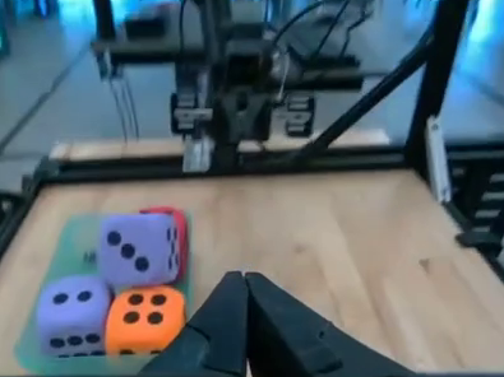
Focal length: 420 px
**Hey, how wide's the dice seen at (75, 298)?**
Around 7.3 cm

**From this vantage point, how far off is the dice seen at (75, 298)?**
Around 45.3 cm

